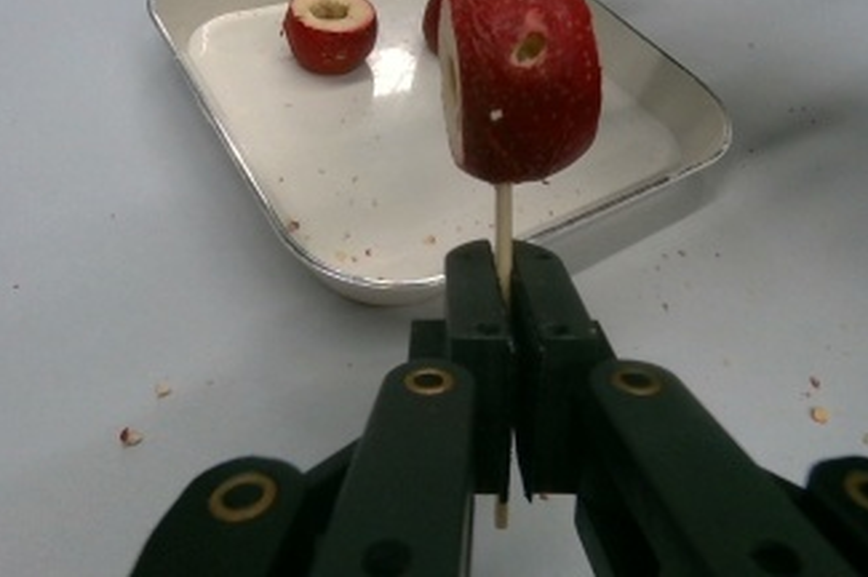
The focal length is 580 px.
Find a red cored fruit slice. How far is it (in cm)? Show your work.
Position in the image: (329, 14)
Endpoints: (284, 30), (375, 30)
Size in the image = 375 - 284 = 91 px
Actual size ~ 2.8 cm
Distance = focal length * actual size / size in the image = 580 * 2.8 / 91 = 17.8 cm
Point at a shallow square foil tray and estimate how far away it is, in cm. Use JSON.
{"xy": [335, 140], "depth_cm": 17.5}
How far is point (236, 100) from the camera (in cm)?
18.0
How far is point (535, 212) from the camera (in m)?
0.168
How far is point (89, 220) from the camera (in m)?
0.148
